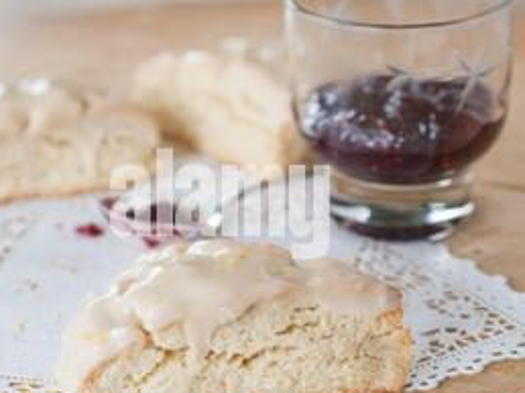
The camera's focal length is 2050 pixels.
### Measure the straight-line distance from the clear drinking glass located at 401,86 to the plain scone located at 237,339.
134 millimeters

